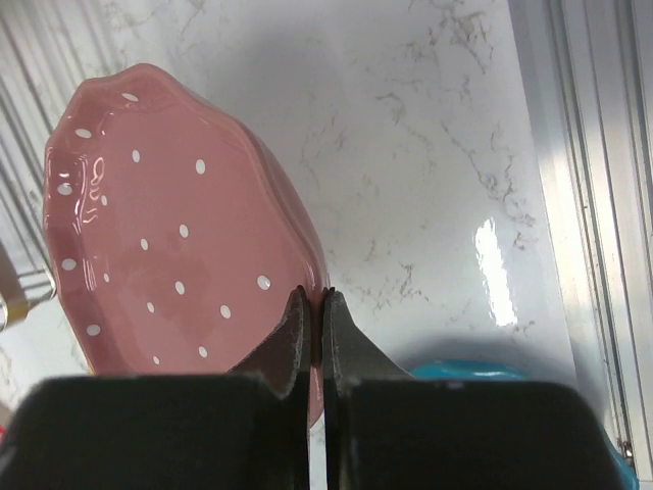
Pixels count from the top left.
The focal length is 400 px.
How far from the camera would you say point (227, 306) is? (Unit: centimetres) About 18 centimetres.
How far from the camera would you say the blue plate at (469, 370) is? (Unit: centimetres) About 26 centimetres.
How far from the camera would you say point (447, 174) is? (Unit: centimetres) About 24 centimetres.
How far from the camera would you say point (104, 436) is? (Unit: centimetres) About 3 centimetres.
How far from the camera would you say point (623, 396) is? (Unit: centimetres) About 26 centimetres.
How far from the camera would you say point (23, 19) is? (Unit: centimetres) About 30 centimetres.
